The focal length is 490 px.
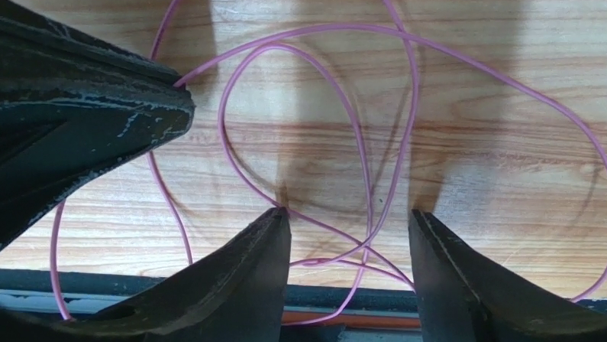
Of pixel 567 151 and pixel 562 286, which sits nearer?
pixel 567 151

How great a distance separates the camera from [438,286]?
9.4 cm

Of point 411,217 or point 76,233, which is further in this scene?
point 76,233

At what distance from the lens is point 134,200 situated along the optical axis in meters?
0.160

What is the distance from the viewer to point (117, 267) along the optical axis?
184mm

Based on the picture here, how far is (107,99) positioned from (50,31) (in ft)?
0.047

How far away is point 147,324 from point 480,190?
99 mm

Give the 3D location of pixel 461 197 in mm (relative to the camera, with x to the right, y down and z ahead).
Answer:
(46, 8, 139)

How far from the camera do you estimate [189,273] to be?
95 mm

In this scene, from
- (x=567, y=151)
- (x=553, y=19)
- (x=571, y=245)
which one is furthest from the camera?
(x=571, y=245)

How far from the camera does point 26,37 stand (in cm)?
8.4

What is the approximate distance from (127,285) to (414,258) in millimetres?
117

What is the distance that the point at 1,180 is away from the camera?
9.6cm

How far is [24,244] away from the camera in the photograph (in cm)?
18.2

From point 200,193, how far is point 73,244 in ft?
0.187

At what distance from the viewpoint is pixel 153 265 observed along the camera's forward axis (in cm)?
18.1

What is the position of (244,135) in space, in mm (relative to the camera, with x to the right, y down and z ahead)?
(-15, -10, 137)

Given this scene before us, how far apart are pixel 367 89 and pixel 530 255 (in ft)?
0.259

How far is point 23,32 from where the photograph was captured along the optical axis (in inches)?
3.30

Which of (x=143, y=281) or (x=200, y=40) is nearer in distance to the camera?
(x=200, y=40)

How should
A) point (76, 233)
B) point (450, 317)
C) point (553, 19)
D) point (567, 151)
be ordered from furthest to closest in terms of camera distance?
point (76, 233) > point (567, 151) > point (553, 19) > point (450, 317)

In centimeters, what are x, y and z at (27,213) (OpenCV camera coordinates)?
(-5.6, 0.9, 10.6)
